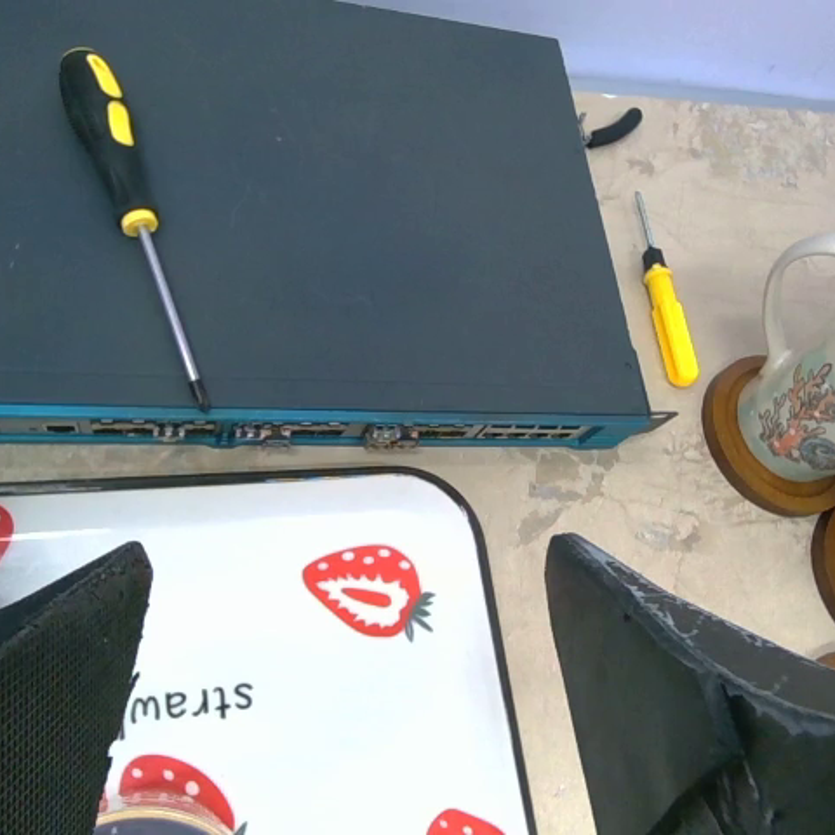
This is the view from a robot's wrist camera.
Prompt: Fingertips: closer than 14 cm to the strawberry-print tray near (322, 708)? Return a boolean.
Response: false

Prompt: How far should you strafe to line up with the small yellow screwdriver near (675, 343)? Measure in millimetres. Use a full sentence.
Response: Laterally, the small yellow screwdriver near (675, 343) lies away from the gripper tips by 190 mm to the right.

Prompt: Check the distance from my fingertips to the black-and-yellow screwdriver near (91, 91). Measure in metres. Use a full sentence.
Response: The distance separating the black-and-yellow screwdriver near (91, 91) from the fingertips is 0.322 m.

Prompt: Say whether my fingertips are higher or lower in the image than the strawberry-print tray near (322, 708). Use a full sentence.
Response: The fingertips are higher in the image.

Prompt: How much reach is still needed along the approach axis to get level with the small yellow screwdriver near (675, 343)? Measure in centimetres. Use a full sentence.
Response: Along where the gripper points, the separation between its tips and the small yellow screwdriver near (675, 343) is 28.0 cm.

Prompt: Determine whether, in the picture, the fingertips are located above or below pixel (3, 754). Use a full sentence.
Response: The fingertips appear above pixel (3, 754) in the picture.

